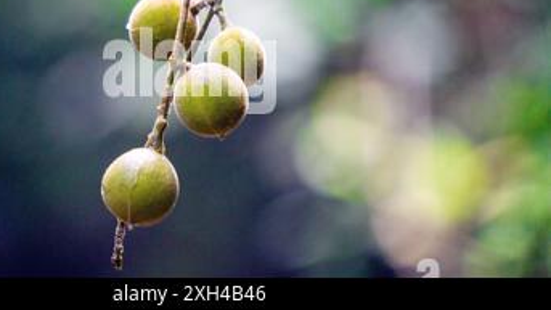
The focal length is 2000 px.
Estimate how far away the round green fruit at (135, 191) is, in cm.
57.3
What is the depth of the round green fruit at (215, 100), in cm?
57.2
